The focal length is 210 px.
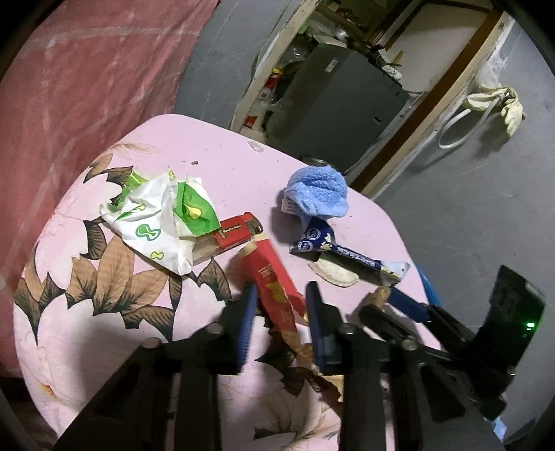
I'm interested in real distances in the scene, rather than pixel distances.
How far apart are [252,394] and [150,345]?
0.220 ft

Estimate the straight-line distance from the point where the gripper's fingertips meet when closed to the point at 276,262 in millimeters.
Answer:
20

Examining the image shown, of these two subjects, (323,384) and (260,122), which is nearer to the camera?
(323,384)

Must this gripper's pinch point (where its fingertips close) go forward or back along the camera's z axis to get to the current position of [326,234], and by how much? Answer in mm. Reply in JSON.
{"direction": "forward", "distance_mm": 50}

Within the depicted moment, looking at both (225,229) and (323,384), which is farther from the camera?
(225,229)

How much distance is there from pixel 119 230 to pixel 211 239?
6.5cm

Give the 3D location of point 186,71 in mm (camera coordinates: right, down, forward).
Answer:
(-275, -487, 454)

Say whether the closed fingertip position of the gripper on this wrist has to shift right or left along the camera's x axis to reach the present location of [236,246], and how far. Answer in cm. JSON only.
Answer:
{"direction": "left", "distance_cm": 3.2}

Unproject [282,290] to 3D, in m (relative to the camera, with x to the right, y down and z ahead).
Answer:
(0.002, 0.033, 0.124)

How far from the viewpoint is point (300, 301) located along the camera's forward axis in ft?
0.473

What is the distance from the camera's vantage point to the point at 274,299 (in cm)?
12.6

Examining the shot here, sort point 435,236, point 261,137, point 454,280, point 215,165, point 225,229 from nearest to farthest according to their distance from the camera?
point 225,229, point 215,165, point 454,280, point 435,236, point 261,137

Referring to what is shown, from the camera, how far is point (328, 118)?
3.329ft

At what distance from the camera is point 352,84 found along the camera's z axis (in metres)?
0.857

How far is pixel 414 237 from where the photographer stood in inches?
33.20

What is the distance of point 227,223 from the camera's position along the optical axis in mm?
160

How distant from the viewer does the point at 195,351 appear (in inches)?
2.54

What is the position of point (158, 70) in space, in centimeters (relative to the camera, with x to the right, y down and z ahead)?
(-20.0, -27.1, 23.1)

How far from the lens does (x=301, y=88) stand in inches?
42.94

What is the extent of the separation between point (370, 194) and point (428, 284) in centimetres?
62.8

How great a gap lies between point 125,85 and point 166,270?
0.240 metres

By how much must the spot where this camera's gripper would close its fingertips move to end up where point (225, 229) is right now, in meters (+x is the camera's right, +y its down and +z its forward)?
(-0.040, -0.038, 0.025)

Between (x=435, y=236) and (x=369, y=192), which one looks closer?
(x=435, y=236)

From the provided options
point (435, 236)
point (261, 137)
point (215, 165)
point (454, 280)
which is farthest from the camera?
point (261, 137)

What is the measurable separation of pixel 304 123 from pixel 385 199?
59.2 cm

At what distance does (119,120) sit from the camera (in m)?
0.191

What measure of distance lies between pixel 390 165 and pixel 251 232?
38.03 inches
